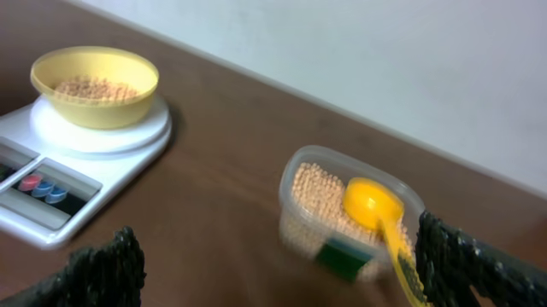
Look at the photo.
Find the distance between the surface at (486, 207) and the camera. Report lengths in metres. Tell me briefly.
Answer: Roughly 0.495 meters.
Looking at this photo, would you say the surface at (79, 90) is nearer to the camera than the surface at (224, 26)? Return a boolean.
Answer: true
Next: the surface at (340, 75) or the surface at (28, 232), which is closer to the camera? Answer in a sentence.
Answer: The surface at (28, 232) is closer.
Estimate the camera's range to the surface at (349, 206). Report lengths in metres. Tell me briefly.
Answer: 0.300 meters from the camera.
Distance, the surface at (349, 206) to the surface at (486, 207)? Report lengths in metres. Tell me briefly.
Answer: Estimated: 0.364 meters.
What is the direct line distance between the surface at (340, 75) and the surface at (28, 232)? Report lengths in metres. Tell me briefly.
Answer: Looks like 0.538 meters.
